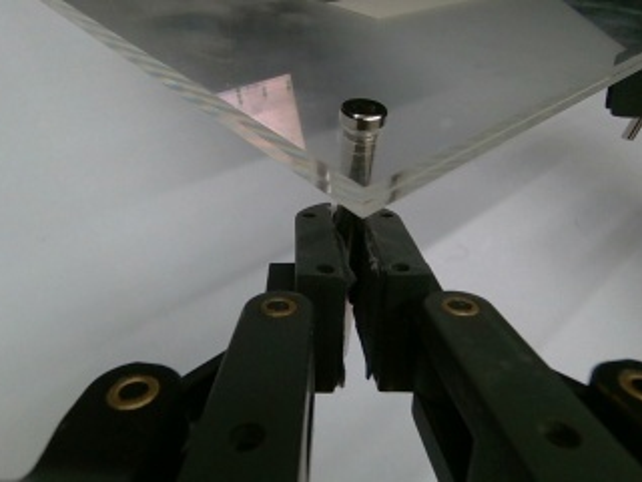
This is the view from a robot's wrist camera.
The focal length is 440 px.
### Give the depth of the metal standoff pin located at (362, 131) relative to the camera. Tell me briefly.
Looks like 9.0 cm.

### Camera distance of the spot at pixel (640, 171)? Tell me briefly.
33.4 cm.

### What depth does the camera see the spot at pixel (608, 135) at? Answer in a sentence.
It's roughly 34.8 cm from the lens.

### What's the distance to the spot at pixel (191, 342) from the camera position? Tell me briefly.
Roughly 16.3 cm from the viewpoint.

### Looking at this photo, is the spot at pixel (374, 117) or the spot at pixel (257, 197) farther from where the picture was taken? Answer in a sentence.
The farther one is the spot at pixel (257, 197).

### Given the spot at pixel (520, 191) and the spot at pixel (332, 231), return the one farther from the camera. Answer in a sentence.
The more distant is the spot at pixel (520, 191).

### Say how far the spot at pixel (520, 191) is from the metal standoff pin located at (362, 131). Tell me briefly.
Around 21.8 cm, point to point.

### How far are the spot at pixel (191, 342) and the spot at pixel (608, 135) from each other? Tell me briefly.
About 35.6 cm, straight-line.

